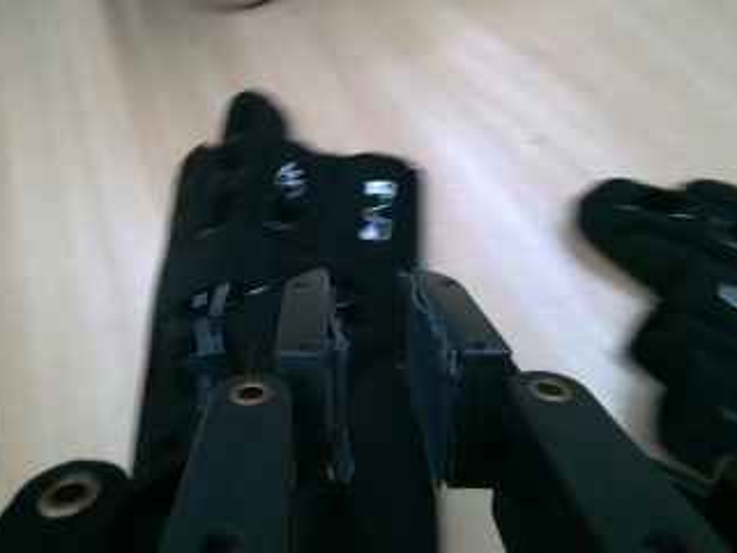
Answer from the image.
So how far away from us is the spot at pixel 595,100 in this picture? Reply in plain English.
The estimated depth of the spot at pixel 595,100 from the camera is 20.9 cm.
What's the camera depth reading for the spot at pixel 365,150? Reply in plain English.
The spot at pixel 365,150 is at a depth of 20.7 cm.
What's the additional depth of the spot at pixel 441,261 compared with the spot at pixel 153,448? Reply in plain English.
The depth offset of the spot at pixel 441,261 relative to the spot at pixel 153,448 is 4.6 cm.
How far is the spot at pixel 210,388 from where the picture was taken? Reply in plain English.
The distance from the camera to the spot at pixel 210,388 comes out to 14.1 cm.
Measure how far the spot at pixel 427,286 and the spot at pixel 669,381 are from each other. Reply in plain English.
The distance from the spot at pixel 427,286 to the spot at pixel 669,381 is 9.9 cm.
